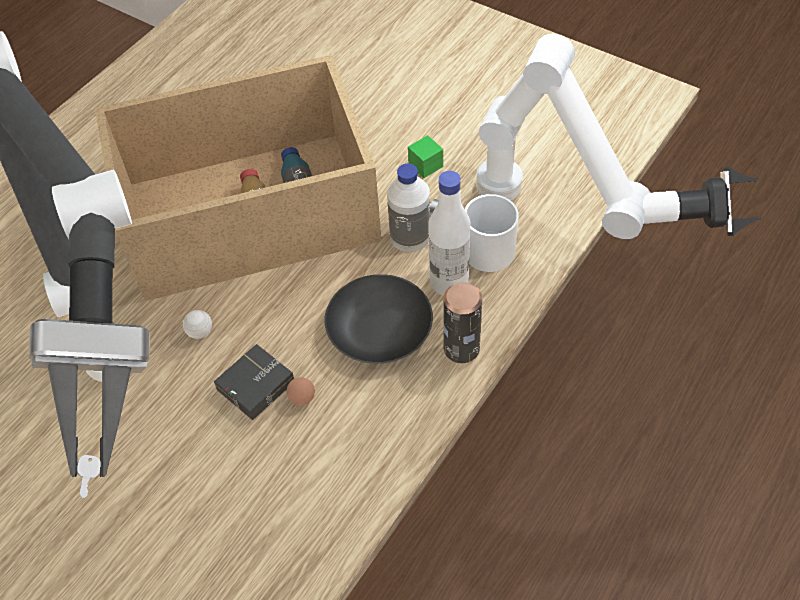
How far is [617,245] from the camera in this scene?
2620 mm

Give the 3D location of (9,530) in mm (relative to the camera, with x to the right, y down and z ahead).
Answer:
(-519, 307, 1332)

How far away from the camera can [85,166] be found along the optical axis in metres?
1.09

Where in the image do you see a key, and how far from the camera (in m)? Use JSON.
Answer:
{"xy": [87, 471], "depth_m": 0.989}

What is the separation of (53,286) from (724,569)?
4.940ft

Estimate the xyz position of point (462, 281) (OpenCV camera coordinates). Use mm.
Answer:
(94, -28, 1510)

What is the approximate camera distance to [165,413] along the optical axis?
1.43 metres

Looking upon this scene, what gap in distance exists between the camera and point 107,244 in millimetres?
1059

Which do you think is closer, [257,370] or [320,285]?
[257,370]

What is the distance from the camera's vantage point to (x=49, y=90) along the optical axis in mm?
3050

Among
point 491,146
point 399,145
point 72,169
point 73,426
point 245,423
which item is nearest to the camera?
point 73,426

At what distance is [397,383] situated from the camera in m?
1.44

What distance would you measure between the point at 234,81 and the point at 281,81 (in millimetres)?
76

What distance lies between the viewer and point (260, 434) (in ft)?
4.60

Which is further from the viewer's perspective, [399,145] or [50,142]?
[399,145]

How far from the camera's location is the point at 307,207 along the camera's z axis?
1.49 metres

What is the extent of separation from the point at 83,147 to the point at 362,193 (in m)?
0.56

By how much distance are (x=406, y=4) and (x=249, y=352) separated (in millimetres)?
844
